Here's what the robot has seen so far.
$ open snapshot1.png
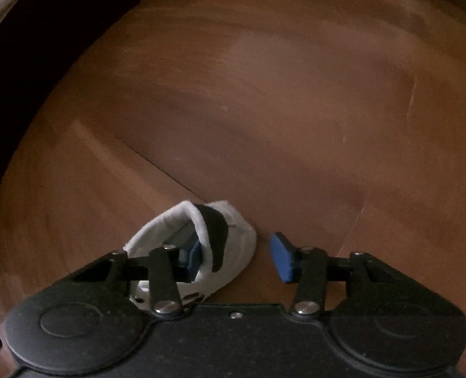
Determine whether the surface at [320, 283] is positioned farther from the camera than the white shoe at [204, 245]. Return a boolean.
False
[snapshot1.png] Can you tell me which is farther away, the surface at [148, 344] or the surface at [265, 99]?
The surface at [265, 99] sits farther back.
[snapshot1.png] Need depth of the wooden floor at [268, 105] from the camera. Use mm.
189 millimetres, roughly.
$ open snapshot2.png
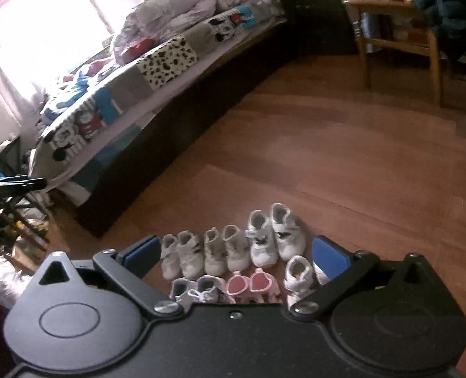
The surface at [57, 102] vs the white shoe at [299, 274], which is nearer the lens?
The white shoe at [299, 274] is the nearer one.
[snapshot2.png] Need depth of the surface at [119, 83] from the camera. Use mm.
Looks like 915 millimetres.
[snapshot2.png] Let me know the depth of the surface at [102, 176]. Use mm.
It's about 935 millimetres away.
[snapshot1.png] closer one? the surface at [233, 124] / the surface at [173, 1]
The surface at [233, 124] is nearer the lens.
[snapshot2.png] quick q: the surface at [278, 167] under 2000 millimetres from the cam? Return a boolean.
True
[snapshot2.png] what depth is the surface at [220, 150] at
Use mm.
Depth: 1066 millimetres.
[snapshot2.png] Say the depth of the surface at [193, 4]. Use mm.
1219 millimetres, roughly.
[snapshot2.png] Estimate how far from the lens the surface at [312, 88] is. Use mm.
1124 millimetres, roughly.
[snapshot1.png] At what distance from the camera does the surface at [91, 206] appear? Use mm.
Looks like 213 millimetres.
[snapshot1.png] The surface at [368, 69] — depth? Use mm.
That's 175 millimetres.
